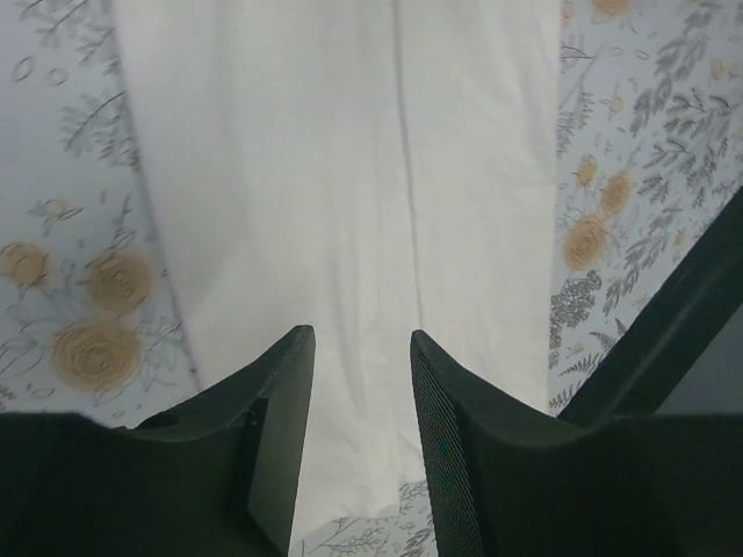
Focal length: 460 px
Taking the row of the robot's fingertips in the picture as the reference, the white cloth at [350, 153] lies above it.
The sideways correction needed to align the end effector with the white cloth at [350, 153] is 0.6 centimeters left.
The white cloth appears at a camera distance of 24.5 centimeters.
